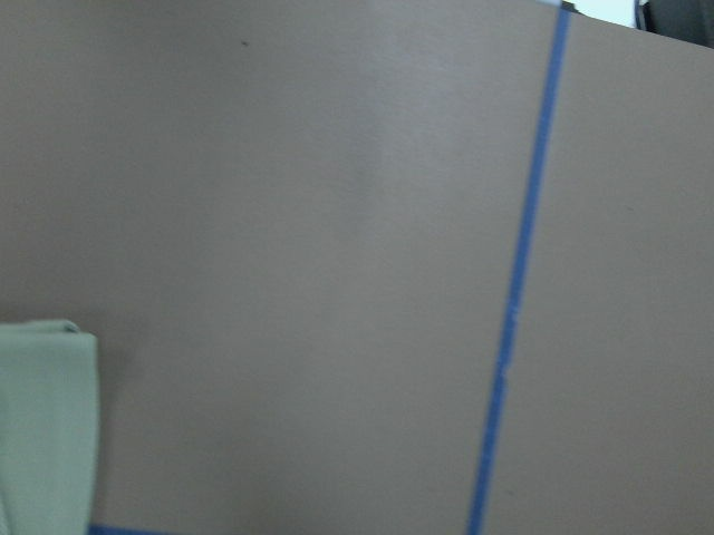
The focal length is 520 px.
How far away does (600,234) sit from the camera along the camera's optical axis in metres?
0.38

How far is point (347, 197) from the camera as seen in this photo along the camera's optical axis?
355mm

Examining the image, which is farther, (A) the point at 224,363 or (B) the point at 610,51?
(B) the point at 610,51

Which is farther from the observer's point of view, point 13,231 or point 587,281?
point 587,281

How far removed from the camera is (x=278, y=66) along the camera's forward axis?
1.164 ft

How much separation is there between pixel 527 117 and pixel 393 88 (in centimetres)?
10.1

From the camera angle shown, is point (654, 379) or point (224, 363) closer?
point (224, 363)

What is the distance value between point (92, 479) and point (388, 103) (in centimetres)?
31.2

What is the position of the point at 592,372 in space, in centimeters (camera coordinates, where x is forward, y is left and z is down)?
(37.2, -16.9, 7.7)

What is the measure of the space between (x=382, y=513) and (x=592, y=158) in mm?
294

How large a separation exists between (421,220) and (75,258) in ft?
0.74

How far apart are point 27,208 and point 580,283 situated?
37.6 cm

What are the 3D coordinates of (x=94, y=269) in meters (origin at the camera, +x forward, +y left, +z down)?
(0.326, 0.167, 0.002)

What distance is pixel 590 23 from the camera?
0.39 metres

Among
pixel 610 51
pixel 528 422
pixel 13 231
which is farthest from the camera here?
pixel 610 51

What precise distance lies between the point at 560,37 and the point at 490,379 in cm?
26.0

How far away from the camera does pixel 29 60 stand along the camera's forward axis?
1.085 feet

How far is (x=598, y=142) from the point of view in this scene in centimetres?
38.5

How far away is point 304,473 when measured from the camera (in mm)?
338

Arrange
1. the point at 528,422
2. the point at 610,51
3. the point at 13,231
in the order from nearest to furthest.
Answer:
the point at 13,231, the point at 528,422, the point at 610,51

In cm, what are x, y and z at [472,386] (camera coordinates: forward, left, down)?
(35.8, -7.9, 8.4)

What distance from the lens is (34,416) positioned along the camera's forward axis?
1.020ft

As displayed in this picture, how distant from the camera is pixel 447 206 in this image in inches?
14.37
